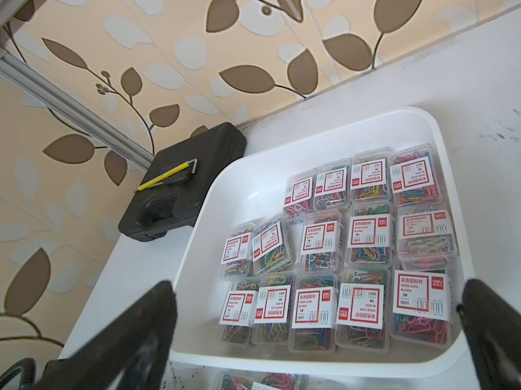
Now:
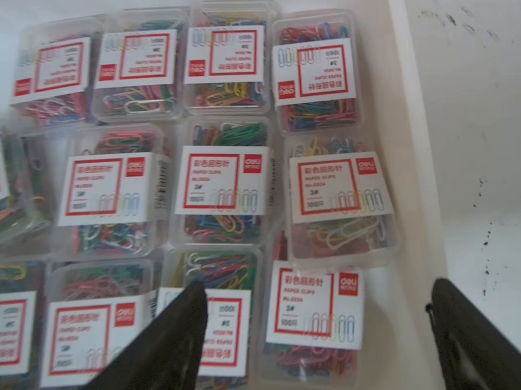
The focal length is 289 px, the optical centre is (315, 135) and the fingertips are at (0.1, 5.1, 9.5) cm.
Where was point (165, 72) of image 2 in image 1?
[342, 186]
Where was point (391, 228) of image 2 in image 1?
[451, 241]
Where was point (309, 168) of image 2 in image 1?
[408, 218]
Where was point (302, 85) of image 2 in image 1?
[405, 182]
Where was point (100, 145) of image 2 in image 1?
[315, 221]
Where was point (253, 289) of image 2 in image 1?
[385, 285]
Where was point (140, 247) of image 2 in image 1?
[332, 266]
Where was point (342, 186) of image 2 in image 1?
[425, 224]
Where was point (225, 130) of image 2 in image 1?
[369, 210]
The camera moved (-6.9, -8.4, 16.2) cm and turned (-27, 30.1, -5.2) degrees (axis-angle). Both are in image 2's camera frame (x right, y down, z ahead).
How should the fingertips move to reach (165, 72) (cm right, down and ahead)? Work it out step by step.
Match in image 1: (342, 186)
Lens distortion: small, but non-square pixels can throw off triangulation
Depth ≈ 18.0 cm
Right of the camera ≈ -9.4 cm
Down from the camera ≈ -3.7 cm
Offset = (right, down, depth) - fingertips = (-9.4, -3.7, 18.0) - (0.1, 5.1, 9.5) = (-9.5, -8.8, 8.5) cm
Is that point where the fingertips would close? no
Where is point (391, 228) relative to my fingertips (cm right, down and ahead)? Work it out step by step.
Match in image 1: (451, 241)
Lens distortion: small
Corrected for the turn = (451, 241) rotated by (27, -30.1, 5.2) degrees = (282, 98)
Parallax in y = 98 - 228 = -130 px
Pixels from centre = 98 - 135 = -37 px
Depth = (focal length · move down - pixels from centre · move ahead) / parallax = (289 · (-8.4) - (-37) · 16.2) / (-130) = (-2427.6 - (-599.4)) / (-130) = -1828.2 / (-130) = 14.1 cm
Right of the camera ≈ 3.7 cm
Down from the camera ≈ 4.2 cm
Offset = (right, down, depth) - fingertips = (3.7, 4.2, 14.1) - (0.1, 5.1, 9.5) = (3.6, -0.9, 4.6) cm
Is that point where the fingertips would close? no
